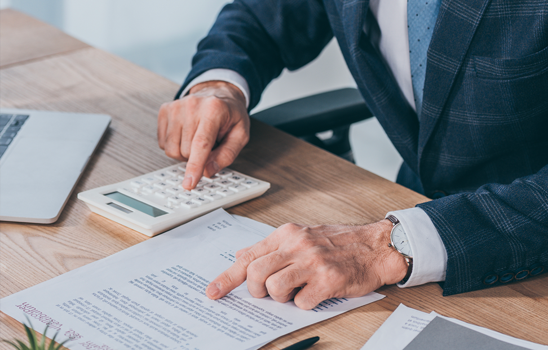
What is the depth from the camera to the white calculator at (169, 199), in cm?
155.1
